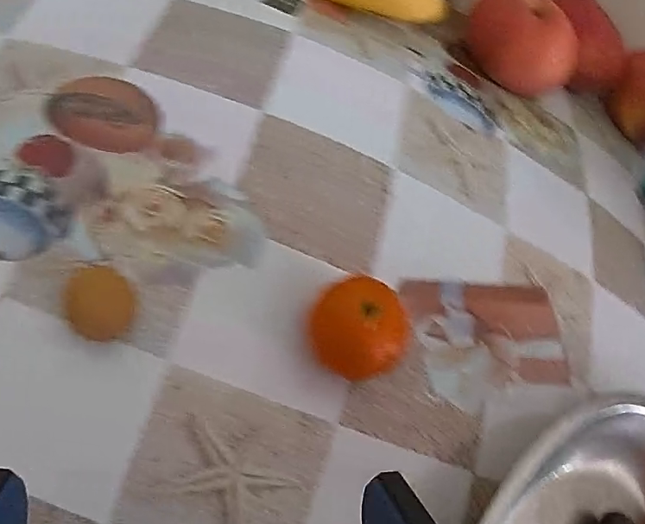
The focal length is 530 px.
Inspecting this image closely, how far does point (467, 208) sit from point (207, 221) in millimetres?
131

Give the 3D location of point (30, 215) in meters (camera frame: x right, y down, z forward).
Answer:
(-0.110, -0.021, 0.181)

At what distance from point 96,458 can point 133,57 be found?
181mm

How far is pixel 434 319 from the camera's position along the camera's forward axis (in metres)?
0.226

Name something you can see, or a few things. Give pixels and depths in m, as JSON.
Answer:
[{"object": "small brown fruit", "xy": [99, 303], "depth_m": 0.160}, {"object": "mandarin", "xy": [358, 326], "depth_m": 0.180}]

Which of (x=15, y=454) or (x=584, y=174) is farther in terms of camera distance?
(x=584, y=174)

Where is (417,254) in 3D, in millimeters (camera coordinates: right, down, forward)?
(43, -4, 237)

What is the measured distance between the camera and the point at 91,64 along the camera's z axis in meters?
0.219

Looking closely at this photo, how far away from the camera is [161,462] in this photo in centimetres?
16.3

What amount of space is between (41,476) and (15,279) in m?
0.073

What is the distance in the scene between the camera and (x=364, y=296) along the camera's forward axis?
7.29 inches

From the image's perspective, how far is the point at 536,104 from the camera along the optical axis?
332 mm

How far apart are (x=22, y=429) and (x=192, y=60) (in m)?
0.183

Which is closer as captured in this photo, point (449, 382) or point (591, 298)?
point (449, 382)

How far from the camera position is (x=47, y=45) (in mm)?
216

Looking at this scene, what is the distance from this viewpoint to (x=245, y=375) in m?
0.186

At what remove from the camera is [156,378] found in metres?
0.174
